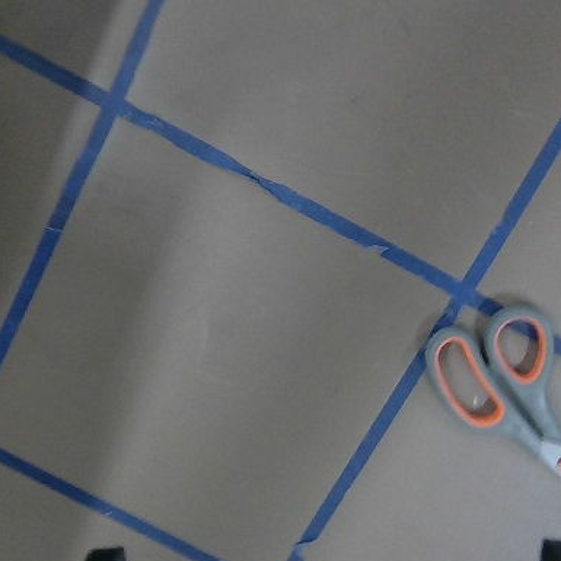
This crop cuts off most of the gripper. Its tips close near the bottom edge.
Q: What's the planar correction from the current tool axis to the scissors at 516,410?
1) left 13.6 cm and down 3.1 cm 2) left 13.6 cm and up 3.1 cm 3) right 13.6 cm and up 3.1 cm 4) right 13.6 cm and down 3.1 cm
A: 4
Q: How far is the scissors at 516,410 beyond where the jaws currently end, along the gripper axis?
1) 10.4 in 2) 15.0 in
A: 1
